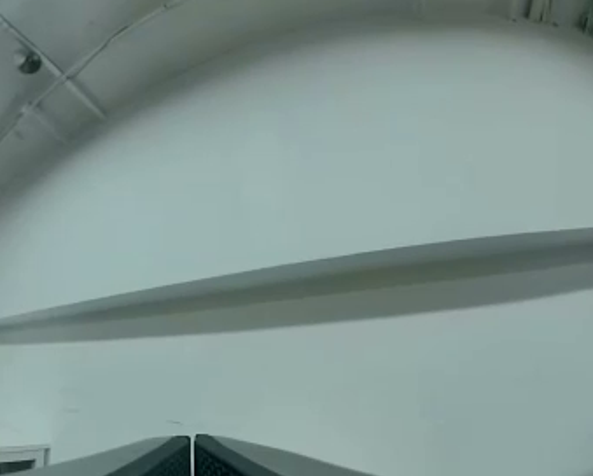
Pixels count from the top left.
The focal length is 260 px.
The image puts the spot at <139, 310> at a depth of 0.983 meters.
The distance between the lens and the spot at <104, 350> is 0.899 meters.
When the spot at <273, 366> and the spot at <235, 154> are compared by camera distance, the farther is the spot at <235, 154>.
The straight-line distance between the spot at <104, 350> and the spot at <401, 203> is 1.332 meters.
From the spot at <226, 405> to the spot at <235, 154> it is 0.992 meters.
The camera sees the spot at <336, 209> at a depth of 0.907 meters.
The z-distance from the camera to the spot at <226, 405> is 0.757 meters.
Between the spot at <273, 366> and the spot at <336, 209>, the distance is 0.553 meters.
